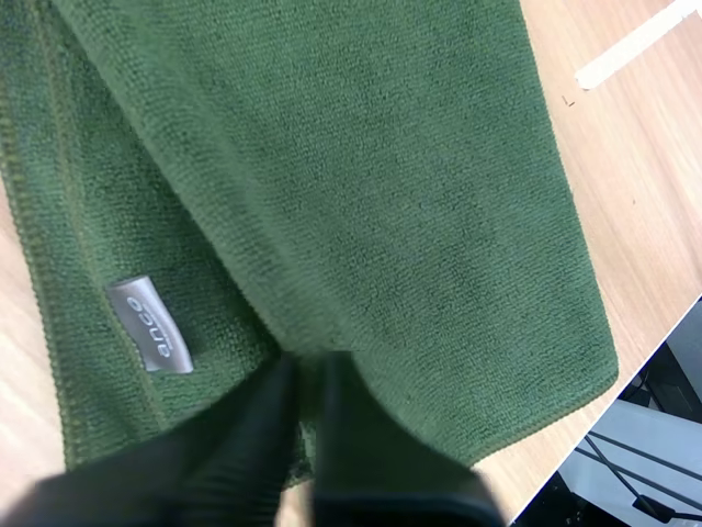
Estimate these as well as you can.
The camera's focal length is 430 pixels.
The range from the camera to the spot at pixel (56, 304) is 124 millimetres.
The spot at pixel (364, 62) sits 152 millimetres from the camera.
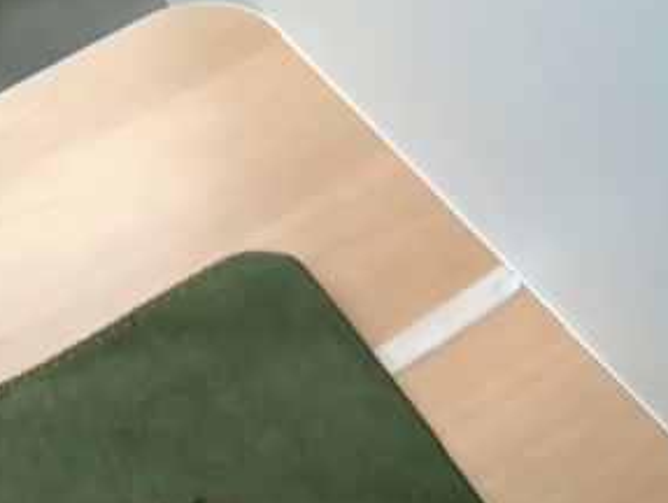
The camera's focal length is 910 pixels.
The range from the camera to the spot at pixel (310, 110) is 382 millimetres.
The spot at pixel (5, 26) sits 1592 millimetres from the camera.
